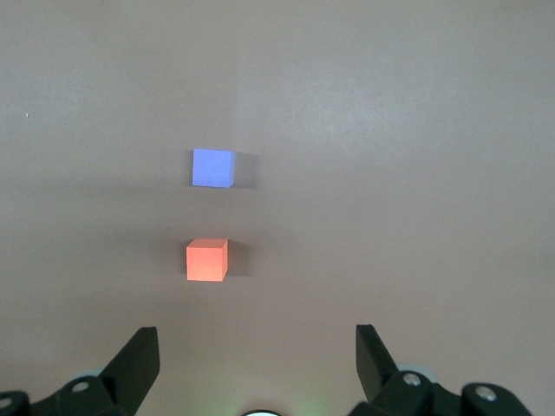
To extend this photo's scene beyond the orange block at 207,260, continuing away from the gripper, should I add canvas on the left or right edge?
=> Left.
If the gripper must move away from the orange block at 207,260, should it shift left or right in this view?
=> Right.
